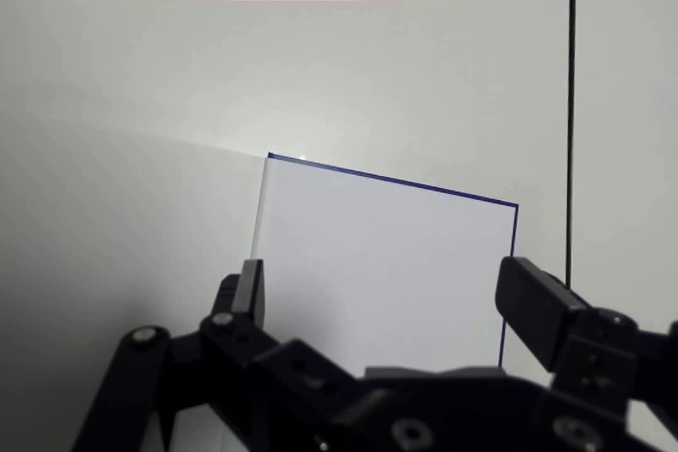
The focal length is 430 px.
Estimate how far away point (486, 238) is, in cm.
37.2
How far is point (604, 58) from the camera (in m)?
0.41
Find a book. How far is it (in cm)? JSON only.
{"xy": [390, 232], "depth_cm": 34.9}
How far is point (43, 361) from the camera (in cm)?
27.1
